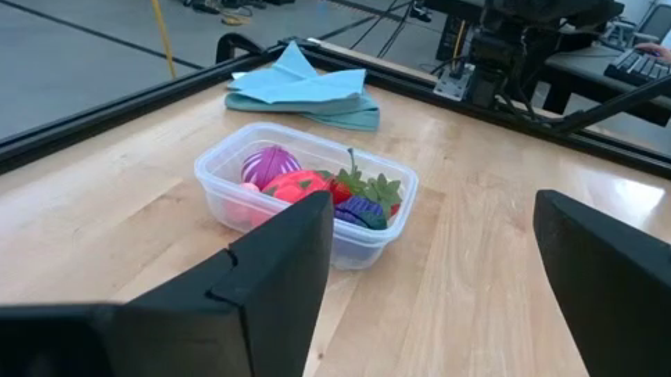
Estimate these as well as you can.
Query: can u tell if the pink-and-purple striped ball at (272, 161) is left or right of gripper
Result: left
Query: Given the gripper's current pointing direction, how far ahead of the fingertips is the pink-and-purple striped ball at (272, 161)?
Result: 274 mm
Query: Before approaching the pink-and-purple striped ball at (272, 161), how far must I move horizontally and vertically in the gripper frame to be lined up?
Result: 124 mm to the left and 104 mm down
